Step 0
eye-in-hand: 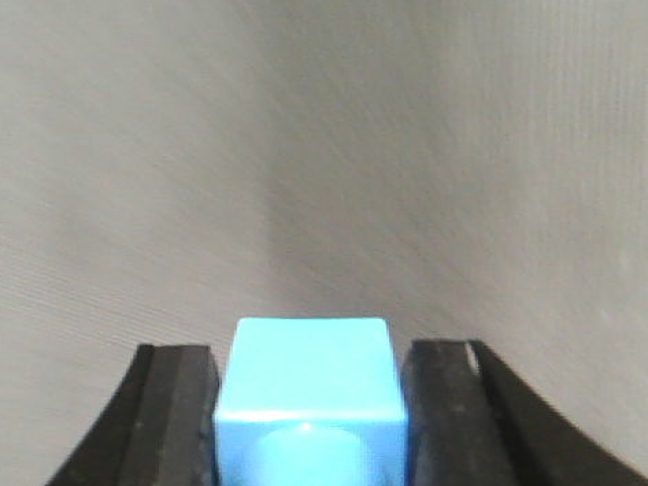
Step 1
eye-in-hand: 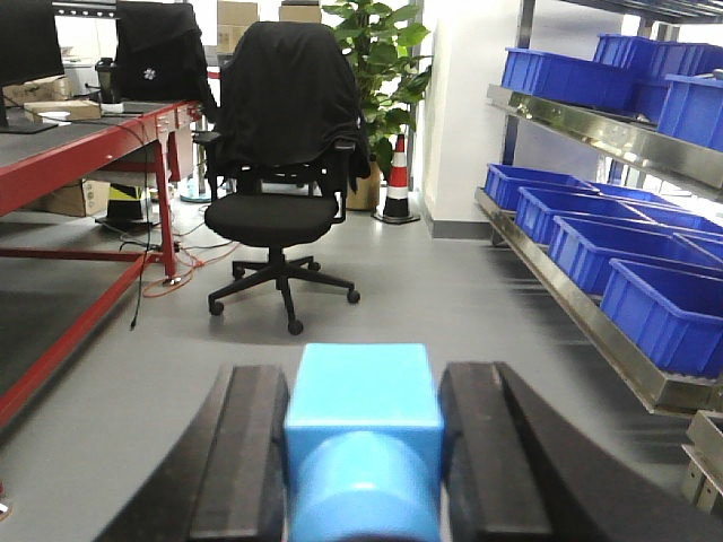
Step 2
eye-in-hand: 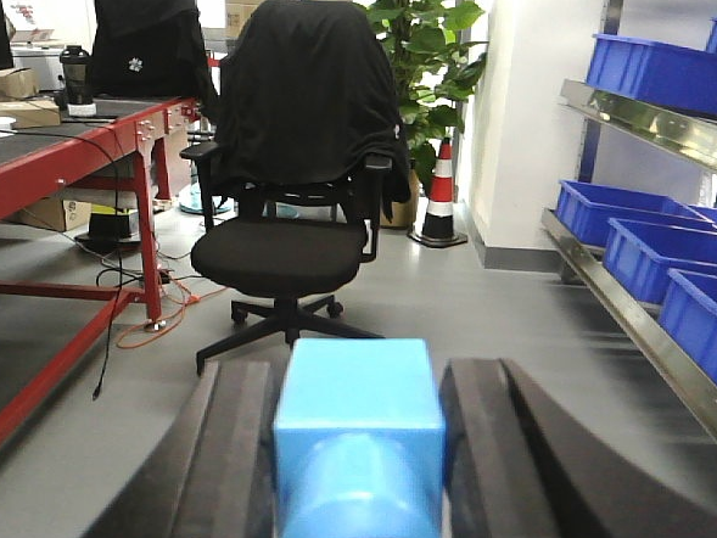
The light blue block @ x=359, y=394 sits 9.7cm from the camera.
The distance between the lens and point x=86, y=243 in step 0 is 21.0cm.
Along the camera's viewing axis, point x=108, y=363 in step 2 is 197.8cm out.
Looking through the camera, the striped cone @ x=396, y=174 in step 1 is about 328.9cm away.
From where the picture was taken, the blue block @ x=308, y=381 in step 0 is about 9.8cm away.
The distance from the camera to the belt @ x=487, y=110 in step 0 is 19.8cm.
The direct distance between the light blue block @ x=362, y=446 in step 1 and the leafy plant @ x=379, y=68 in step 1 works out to 321.2cm.
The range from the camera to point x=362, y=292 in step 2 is 247.5cm.
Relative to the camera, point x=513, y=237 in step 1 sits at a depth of 232.2cm.
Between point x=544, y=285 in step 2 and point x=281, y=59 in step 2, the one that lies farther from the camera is point x=544, y=285 in step 2.
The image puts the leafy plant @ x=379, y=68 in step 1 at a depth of 311.8cm.
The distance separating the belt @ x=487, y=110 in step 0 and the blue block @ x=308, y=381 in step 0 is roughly 12.6cm.
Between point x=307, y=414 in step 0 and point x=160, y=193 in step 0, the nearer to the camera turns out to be point x=307, y=414 in step 0.
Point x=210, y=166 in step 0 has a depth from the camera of 20.6cm.
